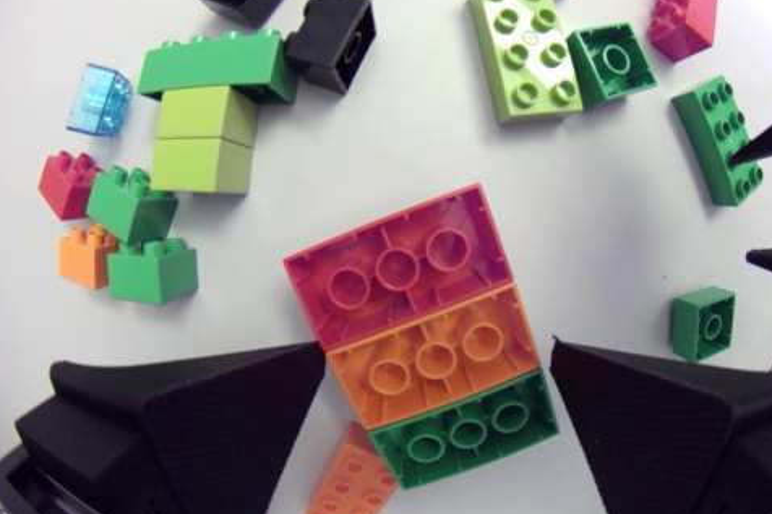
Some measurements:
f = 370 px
Depth-wise, which is further back, the joined block at (417, 260) or the green brick at (706, 109)? Reply in plain English.
=> I'd go with the green brick.
Which one is closer up, the orange two-by-four brick at (357, 485) or the duplo block at (476, 430)? Reply in plain English.
=> It's the duplo block.
Okay, and how long is the joined block at (417, 260)? Reply in plain English.
=> I make the joined block at (417, 260) about 6.3 centimetres.
